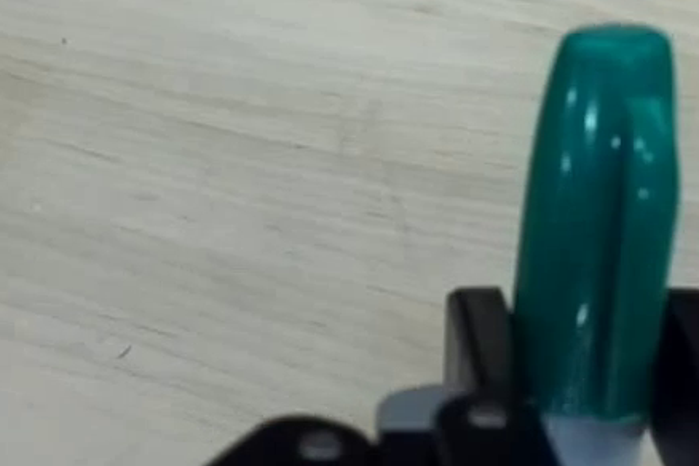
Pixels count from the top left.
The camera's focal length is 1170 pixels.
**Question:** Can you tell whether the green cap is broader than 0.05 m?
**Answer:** no

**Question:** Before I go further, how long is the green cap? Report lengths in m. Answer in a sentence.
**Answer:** I'd guess 0.052 m.

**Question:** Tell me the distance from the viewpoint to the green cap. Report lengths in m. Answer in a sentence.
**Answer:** It's about 0.150 m away.

